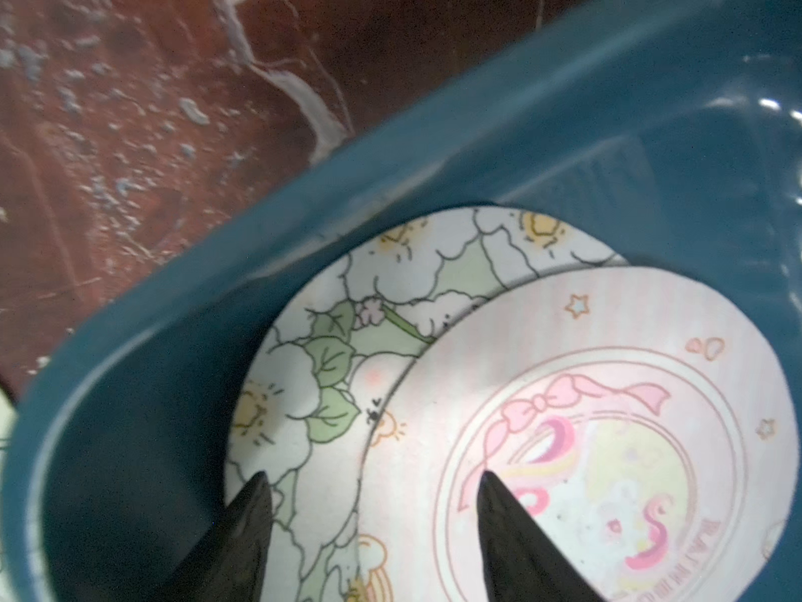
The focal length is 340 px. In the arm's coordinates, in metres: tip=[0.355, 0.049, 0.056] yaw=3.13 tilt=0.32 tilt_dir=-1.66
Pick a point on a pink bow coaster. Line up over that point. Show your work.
Pink bow coaster: pixel (602, 417)
Going straight down, the gripper lands at: (371, 438)
Gap right in the picture ≈ 0.085 m
Gap up in the picture ≈ 0.005 m
Picture right, in the arm's axes = (cos(yaw), sin(yaw)) = (cos(3.13), sin(3.13)) = (-1.000, 0.012)
Picture up, in the arm's axes = (-sin(yaw), cos(yaw)) = (-0.012, -1.000)
Move = gap right × picture right + gap up × picture up = 0.085 × (-1.000, 0.012) + 0.005 × (-0.012, -1.000) = (-0.085, -0.004) m
Goal = tip + move = (0.355, 0.049) + (-0.085, -0.004) = (0.270, 0.045) m
Distance to move = √((-0.085)² + (-0.004)²) = 0.085 m
Lined up before moving (within 0.02 m)? 0.085 ≥ 0.02, so no
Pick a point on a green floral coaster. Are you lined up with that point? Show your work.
Green floral coaster: pixel (332, 338)
Going straight down, the gripper lands at: (371, 438)
Gap right in the picture ≈ -0.013 m
Gap up in the picture ≈ 0.034 m
Picture right, in the arm's axes = (cos(yaw), sin(yaw)) = (cos(3.13), sin(3.13)) = (-1.000, 0.012)
Picture up, in the arm's axes = (-sin(yaw), cos(yaw)) = (-0.012, -1.000)
Move = gap right × picture right + gap up × picture up = -0.013 × (-1.000, 0.012) + 0.034 × (-0.012, -1.000) = (0.013, -0.034) m
Goal = tip + move = (0.355, 0.049) + (0.013, -0.034) = (0.368, 0.015) m
Distance to move = √(0.013² + (-0.034)²) = 0.036 m
Lined up (within 0.02 m)? 0.036 ≥ 0.02, so no
